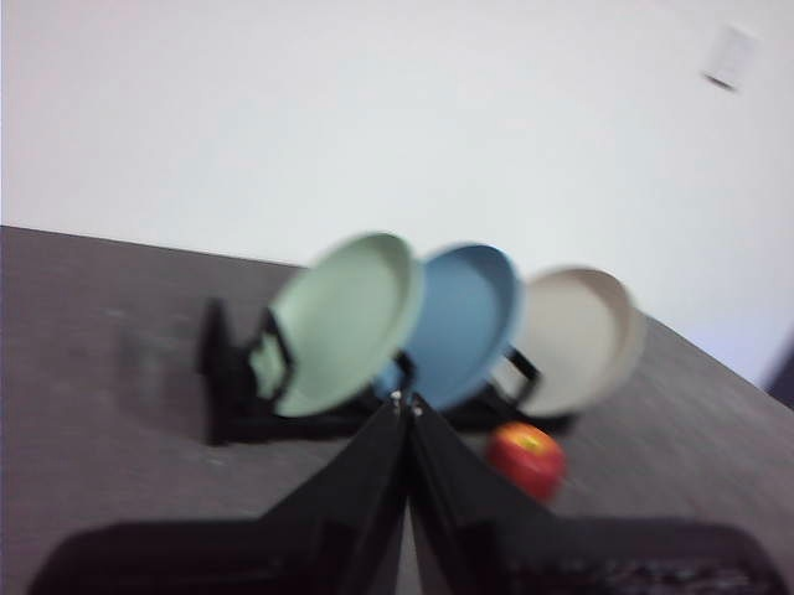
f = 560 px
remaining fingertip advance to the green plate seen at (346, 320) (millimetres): 388
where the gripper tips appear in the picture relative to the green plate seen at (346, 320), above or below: below
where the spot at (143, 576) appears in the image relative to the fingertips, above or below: below
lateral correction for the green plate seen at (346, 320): left
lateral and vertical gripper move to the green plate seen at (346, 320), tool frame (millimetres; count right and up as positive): [-57, -139]
